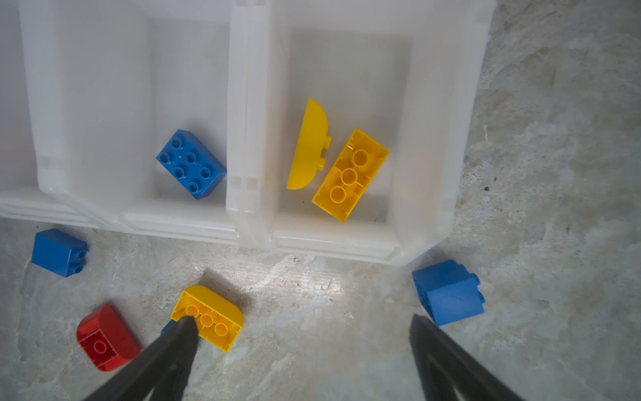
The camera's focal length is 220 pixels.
1. Keeping the curved yellow lego at (314,141) visible while masking the blue lego at (185,157), from which side of the image should a card slide in: right or left?
Left.
2. If the small blue studded plastic brick at (58,255) were knocked straight sideways toward the closer of the photo's left and right edges, which edge would it head for, right or left?
Left.
3. Which horizontal direction in the image must a gripper holding the blue lego at (185,157) go to deliver it to the curved yellow lego at (314,141), left or right?
Right.
